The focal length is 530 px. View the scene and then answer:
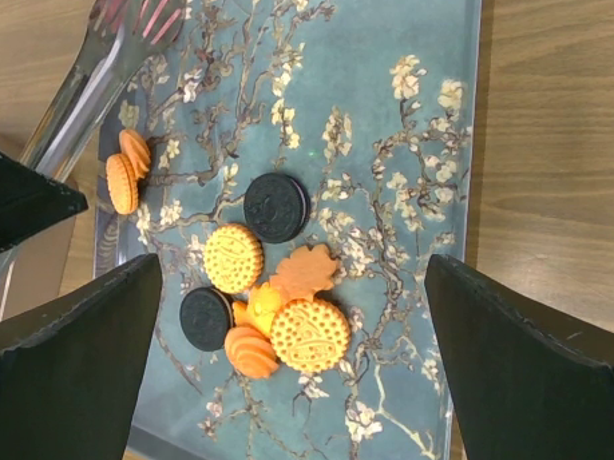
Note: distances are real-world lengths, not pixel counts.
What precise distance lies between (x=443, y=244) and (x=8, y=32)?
20.19 inches

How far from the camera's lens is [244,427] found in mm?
378

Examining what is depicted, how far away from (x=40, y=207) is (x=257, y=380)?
0.184 meters

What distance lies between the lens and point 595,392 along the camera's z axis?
0.069m

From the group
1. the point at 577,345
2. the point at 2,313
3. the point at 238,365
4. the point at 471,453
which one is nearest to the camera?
the point at 577,345

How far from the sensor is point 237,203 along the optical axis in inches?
14.51

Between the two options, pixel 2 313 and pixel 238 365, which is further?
pixel 2 313

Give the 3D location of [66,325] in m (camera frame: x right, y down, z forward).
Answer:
(-0.042, 0.017, 0.091)

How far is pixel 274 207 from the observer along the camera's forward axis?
0.337m

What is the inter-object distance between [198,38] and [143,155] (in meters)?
0.099

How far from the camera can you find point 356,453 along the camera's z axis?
33.1 centimetres

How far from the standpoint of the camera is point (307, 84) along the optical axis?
33.5 centimetres

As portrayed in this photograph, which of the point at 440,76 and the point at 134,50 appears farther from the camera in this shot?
the point at 134,50

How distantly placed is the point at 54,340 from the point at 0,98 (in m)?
0.568

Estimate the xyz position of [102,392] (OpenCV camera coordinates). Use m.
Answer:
(-0.042, 0.033, 0.108)

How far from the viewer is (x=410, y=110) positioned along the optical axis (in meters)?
0.300

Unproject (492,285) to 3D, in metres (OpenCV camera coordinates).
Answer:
(0.041, 0.012, 0.116)

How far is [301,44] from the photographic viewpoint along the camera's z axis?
33.5 cm

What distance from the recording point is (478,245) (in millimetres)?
289

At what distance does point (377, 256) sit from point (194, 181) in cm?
15.6

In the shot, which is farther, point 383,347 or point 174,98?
point 174,98

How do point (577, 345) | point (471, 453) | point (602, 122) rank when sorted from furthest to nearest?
point (602, 122)
point (471, 453)
point (577, 345)

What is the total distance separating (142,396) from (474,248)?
0.298 metres
